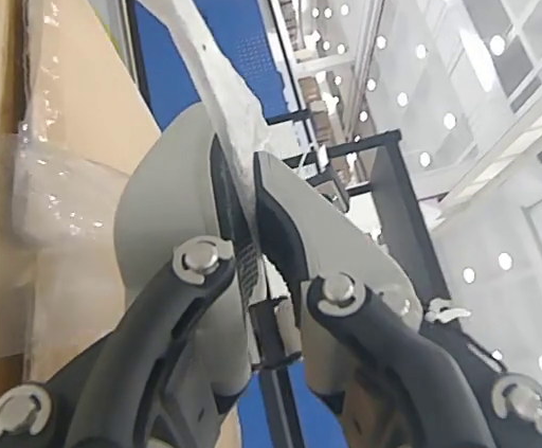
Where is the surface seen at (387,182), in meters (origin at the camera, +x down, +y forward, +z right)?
(-0.083, 1.018, 0.236)

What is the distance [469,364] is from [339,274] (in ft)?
0.08

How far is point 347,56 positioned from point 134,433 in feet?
20.31

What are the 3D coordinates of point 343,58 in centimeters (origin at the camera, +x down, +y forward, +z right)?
(-194.3, 579.3, 85.8)

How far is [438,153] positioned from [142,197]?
623.6 cm

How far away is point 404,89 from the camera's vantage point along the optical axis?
5971 millimetres

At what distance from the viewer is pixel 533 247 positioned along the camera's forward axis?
18.060 ft

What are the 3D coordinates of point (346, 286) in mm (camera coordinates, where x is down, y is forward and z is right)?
(11, 91, 13)

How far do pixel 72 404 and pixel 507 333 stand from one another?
261.57 inches

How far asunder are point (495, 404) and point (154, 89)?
3.69m

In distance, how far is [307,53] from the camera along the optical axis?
567.7cm

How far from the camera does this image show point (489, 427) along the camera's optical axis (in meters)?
0.07

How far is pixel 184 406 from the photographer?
88 mm

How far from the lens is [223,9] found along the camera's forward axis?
358.7 cm

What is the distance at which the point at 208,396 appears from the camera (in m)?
0.10

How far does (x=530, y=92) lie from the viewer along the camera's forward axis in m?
4.76

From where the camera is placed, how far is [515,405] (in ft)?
0.24
